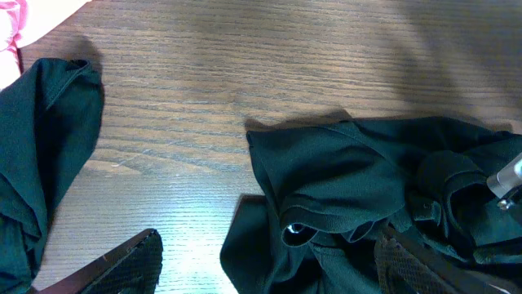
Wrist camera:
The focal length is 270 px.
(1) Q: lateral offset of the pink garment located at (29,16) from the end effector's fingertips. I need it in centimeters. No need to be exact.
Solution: Best guess: 21 cm left.
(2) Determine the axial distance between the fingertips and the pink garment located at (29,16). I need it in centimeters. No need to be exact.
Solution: 19 cm in the pointing direction.
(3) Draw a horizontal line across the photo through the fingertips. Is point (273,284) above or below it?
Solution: In the photo, point (273,284) is below the fingertips.
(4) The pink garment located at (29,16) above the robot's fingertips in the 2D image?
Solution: Yes.
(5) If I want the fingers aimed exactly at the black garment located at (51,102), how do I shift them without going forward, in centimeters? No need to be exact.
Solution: Shift it 16 cm left and 1 cm up.
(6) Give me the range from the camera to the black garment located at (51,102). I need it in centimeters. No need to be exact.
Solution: Its depth is about 20 cm.
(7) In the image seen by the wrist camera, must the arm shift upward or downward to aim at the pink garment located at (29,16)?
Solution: Shift up, then it points at the pink garment located at (29,16).
